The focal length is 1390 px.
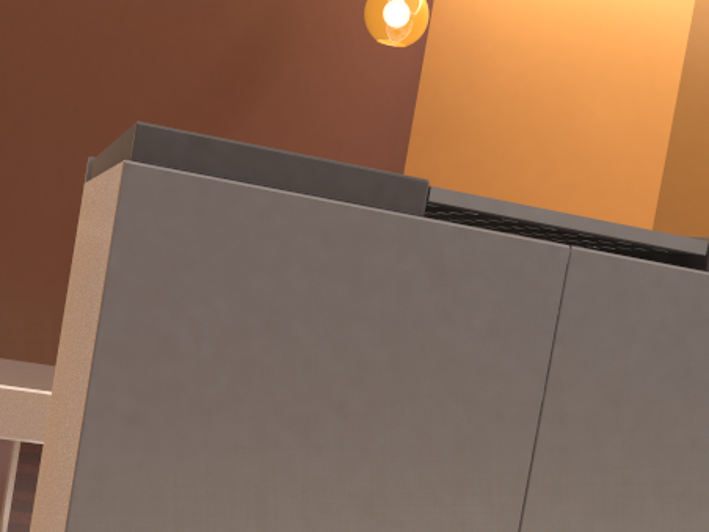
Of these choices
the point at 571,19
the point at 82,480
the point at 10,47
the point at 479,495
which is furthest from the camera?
the point at 571,19

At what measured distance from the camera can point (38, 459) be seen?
2.68 m

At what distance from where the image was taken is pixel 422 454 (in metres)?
0.41

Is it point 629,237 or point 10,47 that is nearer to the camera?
point 629,237

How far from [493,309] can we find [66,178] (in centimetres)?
511

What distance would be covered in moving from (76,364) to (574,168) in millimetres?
7066

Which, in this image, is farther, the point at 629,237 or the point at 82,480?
the point at 629,237

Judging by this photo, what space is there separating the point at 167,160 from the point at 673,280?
0.16 m

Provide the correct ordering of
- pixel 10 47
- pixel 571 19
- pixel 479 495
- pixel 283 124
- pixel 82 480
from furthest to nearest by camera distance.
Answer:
pixel 571 19 > pixel 283 124 > pixel 10 47 > pixel 479 495 > pixel 82 480

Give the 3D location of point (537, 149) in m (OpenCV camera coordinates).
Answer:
(0.98, -0.62, 7.52)

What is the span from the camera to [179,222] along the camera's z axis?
1.30ft

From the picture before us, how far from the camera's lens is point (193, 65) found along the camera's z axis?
241 inches

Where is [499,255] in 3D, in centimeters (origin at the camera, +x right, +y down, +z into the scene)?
(4, 0, 42)

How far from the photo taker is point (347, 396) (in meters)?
0.41

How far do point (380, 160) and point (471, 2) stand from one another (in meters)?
1.02

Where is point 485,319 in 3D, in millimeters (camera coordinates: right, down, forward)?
(39, 16, 417)

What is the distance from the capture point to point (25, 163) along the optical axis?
16.8 feet

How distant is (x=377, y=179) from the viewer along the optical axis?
41 cm

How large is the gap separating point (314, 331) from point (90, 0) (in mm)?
5158

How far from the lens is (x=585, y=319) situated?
0.42 m

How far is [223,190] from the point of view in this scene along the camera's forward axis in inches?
15.7

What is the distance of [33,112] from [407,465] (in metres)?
4.88

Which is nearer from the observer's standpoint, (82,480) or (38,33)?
(82,480)
